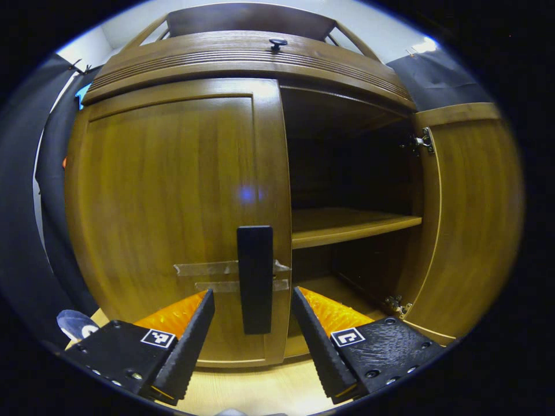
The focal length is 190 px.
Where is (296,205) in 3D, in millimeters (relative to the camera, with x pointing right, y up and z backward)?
(54, 7, -521)

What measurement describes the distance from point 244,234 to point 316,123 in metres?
0.311

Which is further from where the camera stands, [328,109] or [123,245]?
[328,109]

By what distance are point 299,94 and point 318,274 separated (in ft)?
1.945

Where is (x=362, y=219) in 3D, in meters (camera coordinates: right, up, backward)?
(0.142, -0.020, -0.283)

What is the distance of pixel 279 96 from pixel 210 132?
88 mm

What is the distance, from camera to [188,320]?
0.086m

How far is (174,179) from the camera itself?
15.1 centimetres

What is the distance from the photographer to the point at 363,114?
0.259 metres

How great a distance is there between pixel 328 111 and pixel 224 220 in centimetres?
25.9

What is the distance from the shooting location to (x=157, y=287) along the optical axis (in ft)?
0.511

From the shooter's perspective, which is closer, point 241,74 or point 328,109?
point 241,74

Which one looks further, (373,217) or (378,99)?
(373,217)

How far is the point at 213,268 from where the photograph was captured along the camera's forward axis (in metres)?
0.169

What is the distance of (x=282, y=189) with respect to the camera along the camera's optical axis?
17.8cm

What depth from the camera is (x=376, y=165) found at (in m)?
0.356

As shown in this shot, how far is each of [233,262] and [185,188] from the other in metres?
0.095

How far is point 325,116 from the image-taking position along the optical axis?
0.287 metres

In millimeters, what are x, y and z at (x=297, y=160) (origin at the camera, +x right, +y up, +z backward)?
(60, 154, -517)

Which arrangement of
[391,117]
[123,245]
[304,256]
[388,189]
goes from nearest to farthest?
[123,245] → [391,117] → [388,189] → [304,256]

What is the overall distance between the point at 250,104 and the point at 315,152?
0.393m

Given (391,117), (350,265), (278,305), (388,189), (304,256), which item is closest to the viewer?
(278,305)

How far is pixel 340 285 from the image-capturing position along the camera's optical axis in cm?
51.1
